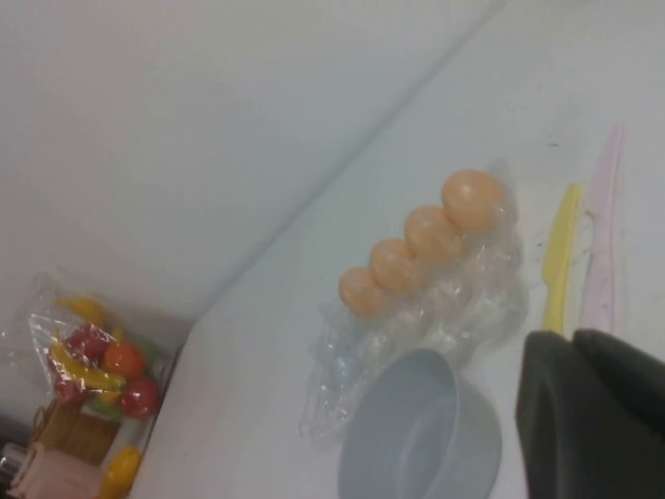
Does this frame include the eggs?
Yep.
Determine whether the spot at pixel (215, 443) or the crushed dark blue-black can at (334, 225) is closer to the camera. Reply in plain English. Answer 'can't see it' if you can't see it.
can't see it
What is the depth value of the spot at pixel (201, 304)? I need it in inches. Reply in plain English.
About 45.0 inches from the camera.
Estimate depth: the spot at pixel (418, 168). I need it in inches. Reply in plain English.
The camera is 27.7 inches from the spot at pixel (418, 168).
